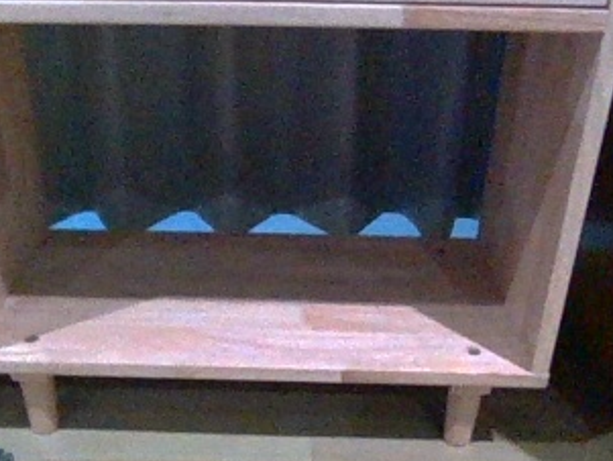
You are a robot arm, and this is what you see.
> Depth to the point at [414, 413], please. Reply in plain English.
927 millimeters from the camera.
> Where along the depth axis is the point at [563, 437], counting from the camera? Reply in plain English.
The camera is 899 millimeters from the point at [563, 437].
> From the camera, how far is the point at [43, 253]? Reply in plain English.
Roughly 1013 millimeters.
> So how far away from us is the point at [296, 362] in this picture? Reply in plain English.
Its depth is about 843 millimeters.
